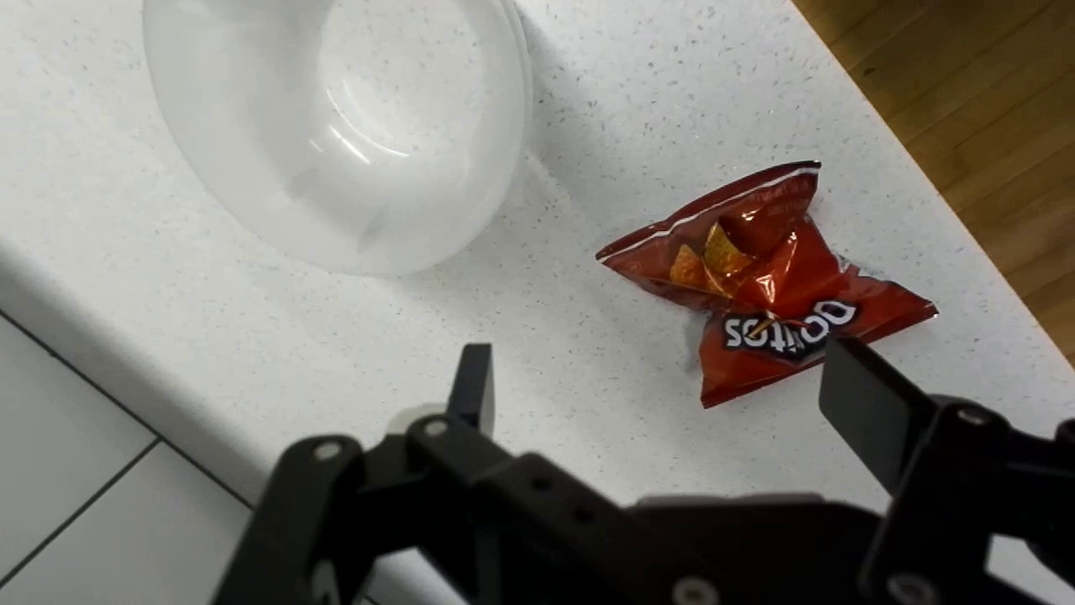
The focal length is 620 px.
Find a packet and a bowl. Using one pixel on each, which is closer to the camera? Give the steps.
Packet: pixel (736, 259), depth ≈ 33.6 cm
Bowl: pixel (345, 103), depth ≈ 39.4 cm
Comparison: 33.6 < 39.4
Closer: packet
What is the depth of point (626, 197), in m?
0.389
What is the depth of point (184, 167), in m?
0.446
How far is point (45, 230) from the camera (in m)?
0.502
